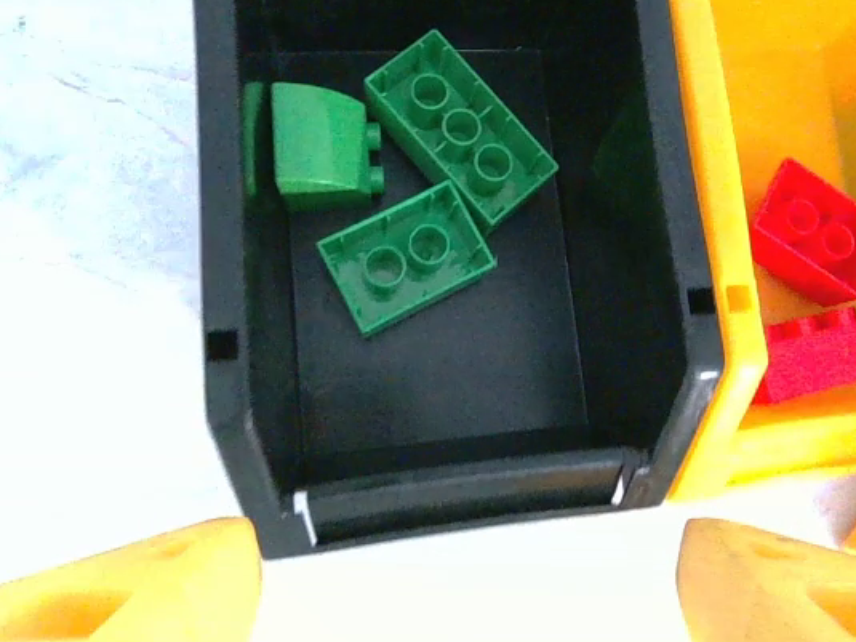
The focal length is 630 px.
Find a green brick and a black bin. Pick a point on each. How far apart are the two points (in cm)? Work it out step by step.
Green brick: pixel (429, 98), depth ≈ 21.9 cm
Black bin: pixel (549, 389), depth ≈ 22.1 cm
Gap across the image ≈ 11.0 cm
Depth gap = 22.1 - 21.9 = 0.2 cm
Distance = √(gap across the image² + depth gap²) = √(11.0² + 0.2²) = 11.0 cm
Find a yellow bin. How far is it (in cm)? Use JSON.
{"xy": [842, 58], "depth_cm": 24.7}
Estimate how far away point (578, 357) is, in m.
0.224
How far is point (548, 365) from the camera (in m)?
0.222
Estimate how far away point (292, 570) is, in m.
0.204
